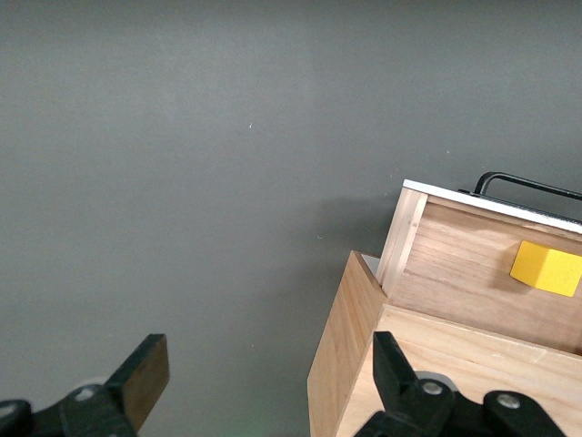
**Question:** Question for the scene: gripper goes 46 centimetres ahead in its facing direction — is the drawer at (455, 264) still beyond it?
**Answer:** no

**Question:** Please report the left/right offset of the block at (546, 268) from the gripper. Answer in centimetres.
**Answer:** 30.1 centimetres to the right

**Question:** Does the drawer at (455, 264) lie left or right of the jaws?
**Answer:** right

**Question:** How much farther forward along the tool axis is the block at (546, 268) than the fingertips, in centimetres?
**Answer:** around 23.9 centimetres

